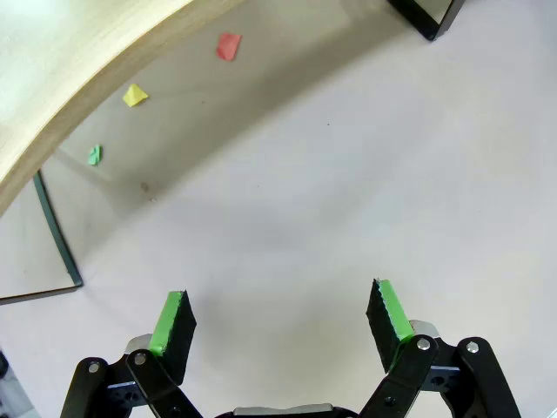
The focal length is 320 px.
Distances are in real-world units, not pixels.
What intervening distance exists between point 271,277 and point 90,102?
17.4 centimetres

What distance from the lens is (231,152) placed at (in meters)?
0.24

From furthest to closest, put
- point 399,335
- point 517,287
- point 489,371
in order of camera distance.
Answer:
point 517,287, point 399,335, point 489,371

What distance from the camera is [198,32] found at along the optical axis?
254 millimetres

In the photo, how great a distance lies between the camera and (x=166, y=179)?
0.25 metres

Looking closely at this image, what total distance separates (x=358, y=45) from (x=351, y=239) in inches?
6.36

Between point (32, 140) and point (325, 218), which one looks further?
point (325, 218)

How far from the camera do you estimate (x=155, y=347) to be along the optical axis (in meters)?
0.10

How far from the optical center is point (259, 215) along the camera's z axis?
0.24m

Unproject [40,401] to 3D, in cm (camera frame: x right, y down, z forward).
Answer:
(-29.0, 22.6, 25.1)

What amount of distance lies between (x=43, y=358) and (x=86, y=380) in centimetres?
29.0

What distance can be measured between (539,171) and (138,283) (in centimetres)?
36.5

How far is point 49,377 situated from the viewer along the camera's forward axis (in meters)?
0.25

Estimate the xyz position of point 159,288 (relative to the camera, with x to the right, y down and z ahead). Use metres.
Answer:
(-0.099, 0.061, 0.242)

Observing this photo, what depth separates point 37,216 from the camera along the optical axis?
0.26 metres

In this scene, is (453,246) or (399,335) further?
(453,246)

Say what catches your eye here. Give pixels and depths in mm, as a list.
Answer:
- yellow scrap [134, 95]: 256 mm
- red scrap [228, 45]: 250 mm
- green scrap [95, 155]: 257 mm

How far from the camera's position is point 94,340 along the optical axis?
0.25m
